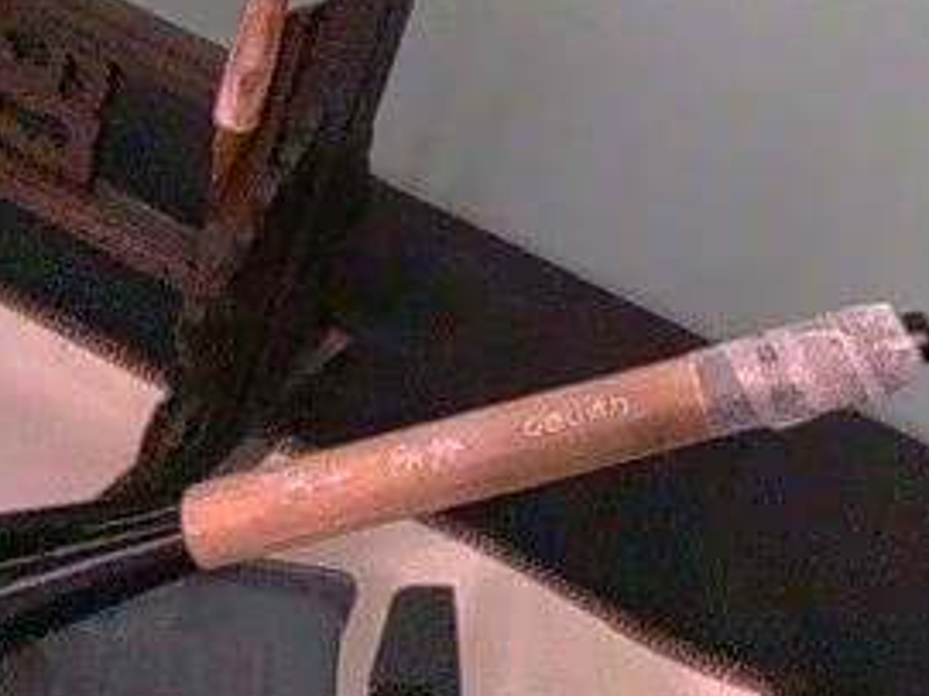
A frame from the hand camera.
Q1. How long is the tan handle located at <824, 365> please?
A: 8 centimetres
B: 12 centimetres
A1. B

Q2. How far does the camera sit from the tan handle located at <824, 365>?
A: 20 centimetres
B: 13 centimetres
A2. A

